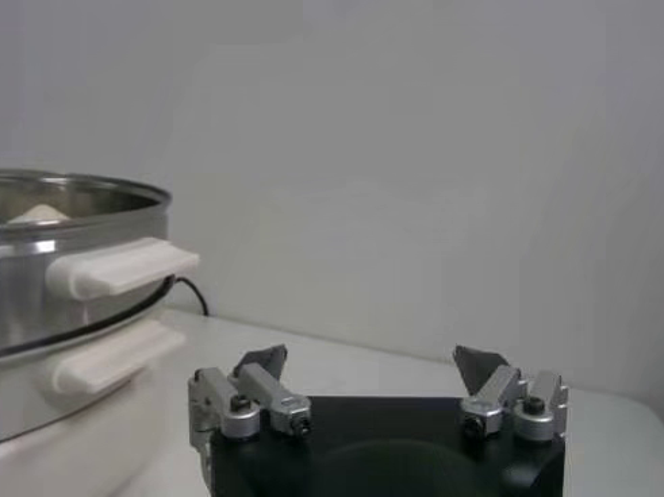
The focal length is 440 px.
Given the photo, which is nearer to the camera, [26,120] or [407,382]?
[407,382]

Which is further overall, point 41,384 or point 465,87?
point 465,87

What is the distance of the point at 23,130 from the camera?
734 millimetres

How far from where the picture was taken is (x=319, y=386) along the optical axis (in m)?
0.524

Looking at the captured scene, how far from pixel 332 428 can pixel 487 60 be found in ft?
1.602

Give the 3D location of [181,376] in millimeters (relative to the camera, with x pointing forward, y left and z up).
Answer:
(523, 175, -149)

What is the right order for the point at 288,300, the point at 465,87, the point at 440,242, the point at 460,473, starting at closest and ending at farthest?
the point at 460,473 < the point at 465,87 < the point at 440,242 < the point at 288,300

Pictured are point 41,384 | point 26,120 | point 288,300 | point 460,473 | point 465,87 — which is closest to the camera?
point 460,473

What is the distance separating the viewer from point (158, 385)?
0.384 metres

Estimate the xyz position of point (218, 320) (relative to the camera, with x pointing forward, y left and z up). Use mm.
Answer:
(680, 172, -110)

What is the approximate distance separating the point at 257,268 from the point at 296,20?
33.6cm

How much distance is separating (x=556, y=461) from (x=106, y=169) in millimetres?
731

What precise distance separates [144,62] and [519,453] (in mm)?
690

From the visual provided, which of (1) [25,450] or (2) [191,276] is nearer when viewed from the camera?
(1) [25,450]

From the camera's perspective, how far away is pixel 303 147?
59.5cm

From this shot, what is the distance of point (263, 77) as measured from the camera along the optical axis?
592 millimetres

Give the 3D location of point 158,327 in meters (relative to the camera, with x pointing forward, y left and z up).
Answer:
(0.330, 0.127, -0.058)

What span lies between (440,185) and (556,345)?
0.254 metres

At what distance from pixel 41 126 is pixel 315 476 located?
799 millimetres

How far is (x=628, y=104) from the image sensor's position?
474mm

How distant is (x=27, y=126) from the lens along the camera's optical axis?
73.0 cm

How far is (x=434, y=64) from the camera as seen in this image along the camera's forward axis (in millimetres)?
523

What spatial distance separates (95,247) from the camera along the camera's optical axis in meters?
0.276
